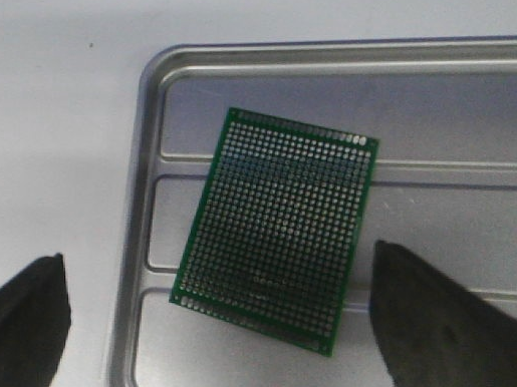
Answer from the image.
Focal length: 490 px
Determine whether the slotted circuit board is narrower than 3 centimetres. no
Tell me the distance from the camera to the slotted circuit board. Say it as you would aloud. eighteen centimetres
